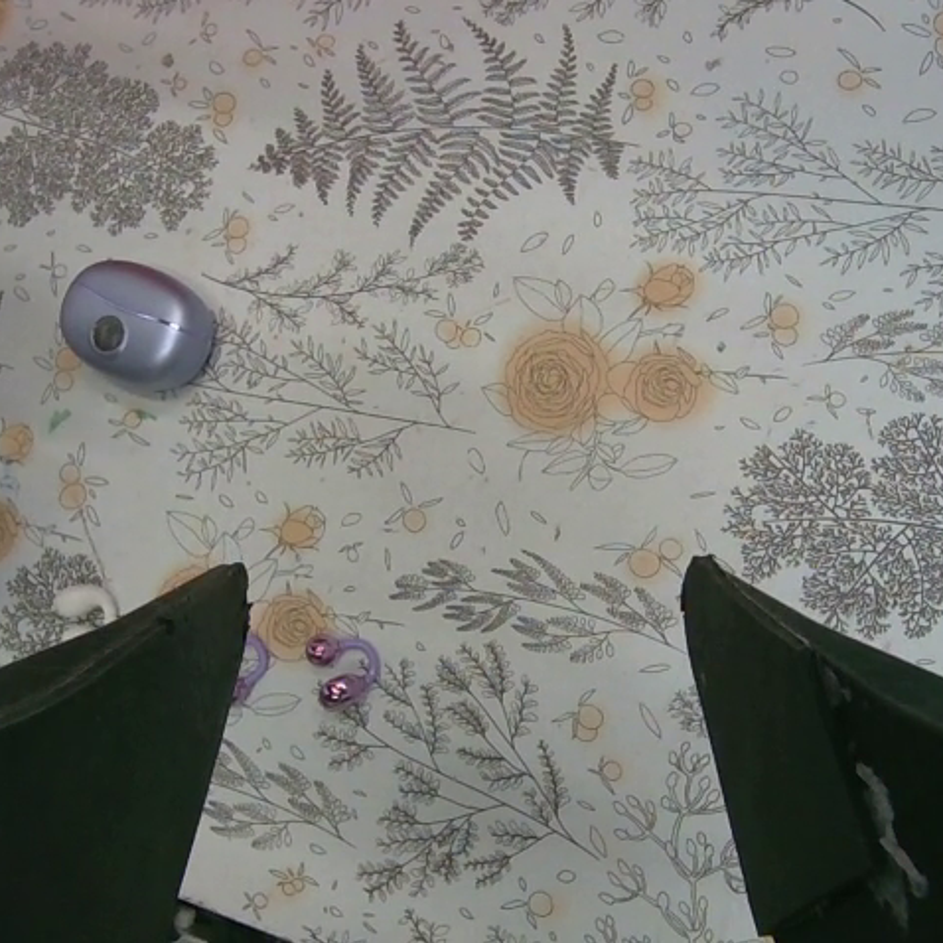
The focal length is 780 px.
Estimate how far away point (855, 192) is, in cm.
29.1
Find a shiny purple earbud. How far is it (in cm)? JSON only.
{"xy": [346, 689], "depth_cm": 28.9}
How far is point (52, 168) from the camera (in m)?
0.353
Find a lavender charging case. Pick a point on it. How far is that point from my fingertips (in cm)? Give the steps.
Where the fingertips would meet: at (464, 582), depth ≈ 14.9 cm
Lavender charging case: at (137, 324), depth ≈ 30.4 cm
Ahead = object depth - fingertip depth = 30.4 - 14.9 = 15.5 cm
Right of the fingertips ≈ -13.1 cm
Down from the fingertips ≈ -8.1 cm
Total distance = √(ahead² + right² + down²) = √(15.5² + (-13.1)² + (-8.1)²) = 21.9 cm
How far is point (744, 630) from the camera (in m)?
0.116
